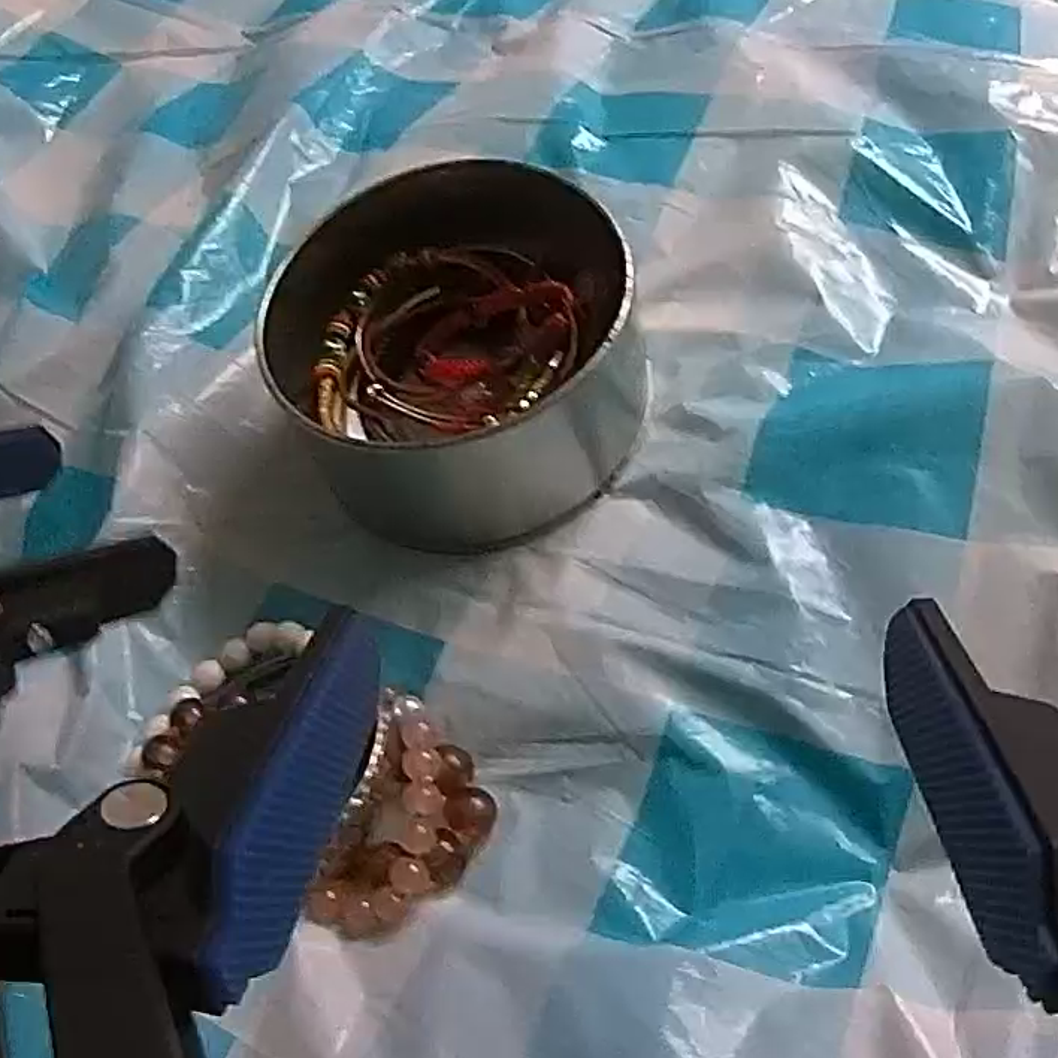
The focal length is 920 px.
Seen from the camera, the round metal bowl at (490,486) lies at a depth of 21.3 cm.
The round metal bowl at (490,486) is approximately 9.3 cm in width.
